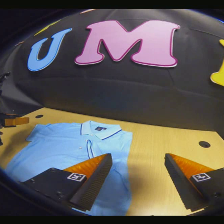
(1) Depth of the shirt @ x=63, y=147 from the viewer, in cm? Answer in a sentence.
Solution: Measured from the camera, the shirt @ x=63, y=147 is 32.3 cm away.
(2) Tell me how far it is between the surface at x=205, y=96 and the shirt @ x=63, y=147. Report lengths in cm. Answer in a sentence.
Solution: The distance of the surface at x=205, y=96 from the shirt @ x=63, y=147 is about 59.6 cm.
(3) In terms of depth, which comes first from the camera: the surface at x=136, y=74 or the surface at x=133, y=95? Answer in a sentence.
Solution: The surface at x=136, y=74 and the surface at x=133, y=95 differ in depth, and the closer of them is the surface at x=136, y=74.
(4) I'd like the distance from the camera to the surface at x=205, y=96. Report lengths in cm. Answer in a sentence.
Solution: Along the camera's viewing axis, the surface at x=205, y=96 is 26.9 cm out.
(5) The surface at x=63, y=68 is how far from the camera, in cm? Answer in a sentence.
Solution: The camera depth at the surface at x=63, y=68 is 40.6 cm.
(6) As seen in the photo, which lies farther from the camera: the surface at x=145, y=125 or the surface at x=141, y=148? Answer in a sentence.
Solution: Of the surface at x=145, y=125 and the surface at x=141, y=148, the more distant from the viewpoint is the surface at x=145, y=125.
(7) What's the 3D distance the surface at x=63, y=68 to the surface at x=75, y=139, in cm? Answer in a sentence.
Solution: The vector from the surface at x=63, y=68 to the surface at x=75, y=139 has a length of 37.6 cm.
